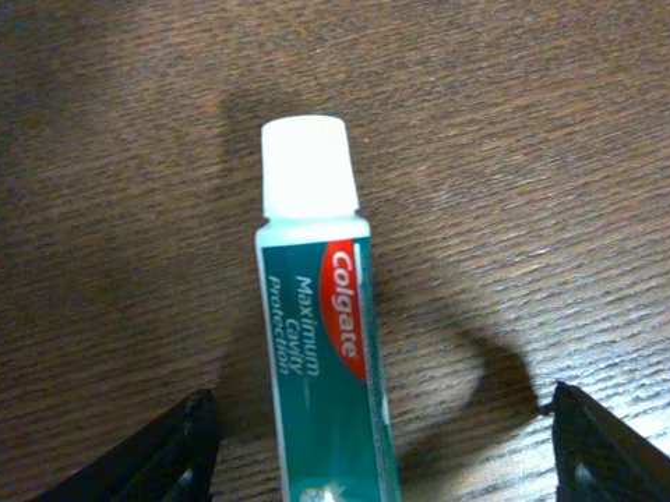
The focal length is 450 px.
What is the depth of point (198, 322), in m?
0.099
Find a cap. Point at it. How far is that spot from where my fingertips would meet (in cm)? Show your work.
Where the fingertips would meet: pixel (367, 415), depth ≈ 9.5 cm
Cap: pixel (309, 176), depth ≈ 8.2 cm
Ahead = object depth − fingertip depth = 8.2 − 9.5 = -1.3 cm
Right of the fingertips ≈ -1.1 cm
Down from the fingertips ≈ -4.8 cm
Distance = √(ahead² + right² + down²) = √((-1.3)² + (-1.1)² + (-4.8)²) = 5.1 cm
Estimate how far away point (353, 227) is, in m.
0.081
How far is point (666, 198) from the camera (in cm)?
10.7
